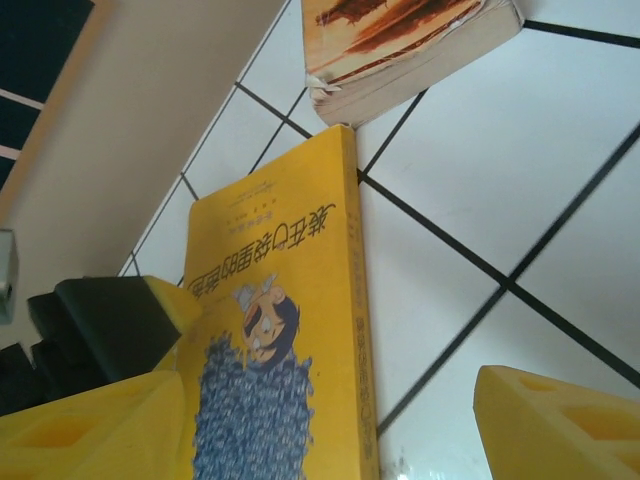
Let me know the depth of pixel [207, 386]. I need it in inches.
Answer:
Close to 9.1 inches.
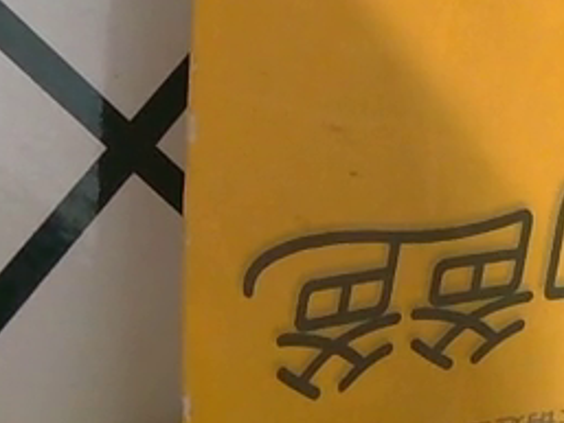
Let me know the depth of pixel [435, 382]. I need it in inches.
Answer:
Close to 3.6 inches.
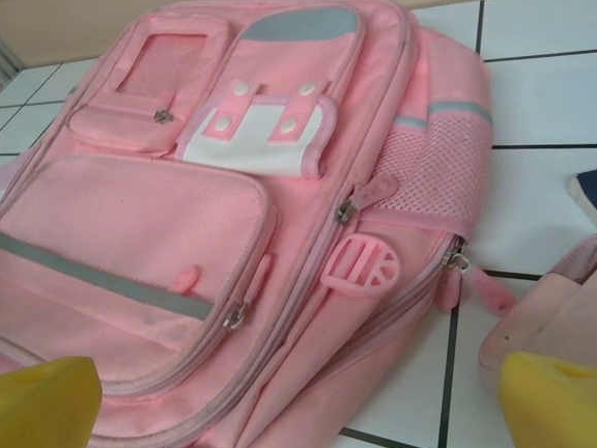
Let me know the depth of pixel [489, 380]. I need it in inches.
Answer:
Close to 7.6 inches.
